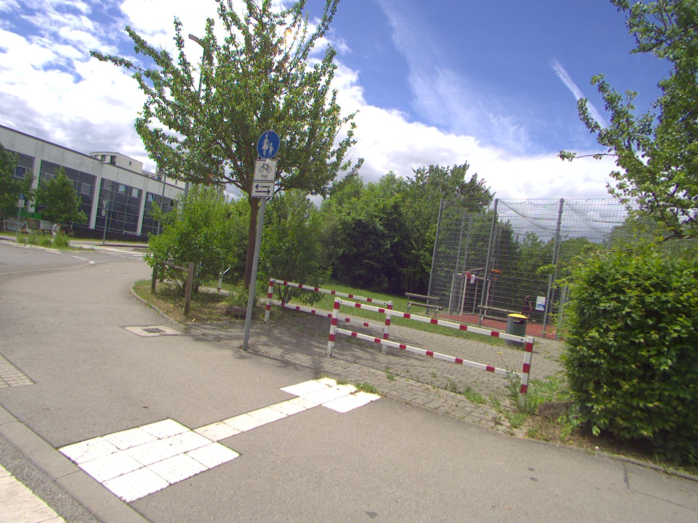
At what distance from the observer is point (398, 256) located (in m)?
30.3

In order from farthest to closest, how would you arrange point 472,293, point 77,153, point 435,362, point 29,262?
point 77,153
point 472,293
point 29,262
point 435,362

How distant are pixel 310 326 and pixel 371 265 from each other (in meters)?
19.9

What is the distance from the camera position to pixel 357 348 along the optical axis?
7.75 metres

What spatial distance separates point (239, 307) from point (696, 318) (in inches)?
300

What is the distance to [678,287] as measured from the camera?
13.4 ft

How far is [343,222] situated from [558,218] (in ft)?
45.4

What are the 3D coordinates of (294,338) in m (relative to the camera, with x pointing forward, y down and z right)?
(7.82, 1.36, -1.00)

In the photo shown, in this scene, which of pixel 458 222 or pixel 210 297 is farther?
pixel 458 222

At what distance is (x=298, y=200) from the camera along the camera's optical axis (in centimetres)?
2857

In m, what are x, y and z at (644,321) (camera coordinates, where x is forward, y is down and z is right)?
(4.11, 0.55, 2.79)

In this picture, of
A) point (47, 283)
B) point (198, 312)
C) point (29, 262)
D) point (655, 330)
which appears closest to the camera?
point (655, 330)

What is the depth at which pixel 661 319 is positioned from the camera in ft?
13.7

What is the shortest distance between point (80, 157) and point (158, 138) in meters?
52.0

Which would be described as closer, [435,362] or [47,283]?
[435,362]

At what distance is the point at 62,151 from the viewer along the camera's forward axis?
4869 centimetres

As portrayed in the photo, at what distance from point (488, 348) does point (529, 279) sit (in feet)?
65.2

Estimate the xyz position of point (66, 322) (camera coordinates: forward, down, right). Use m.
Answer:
(6.58, 0.92, -4.40)

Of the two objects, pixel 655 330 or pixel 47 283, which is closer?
pixel 655 330

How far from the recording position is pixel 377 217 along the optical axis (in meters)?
29.8

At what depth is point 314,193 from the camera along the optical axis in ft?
32.5

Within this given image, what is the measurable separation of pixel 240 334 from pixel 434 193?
83.1 feet

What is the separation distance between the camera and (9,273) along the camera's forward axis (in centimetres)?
1092
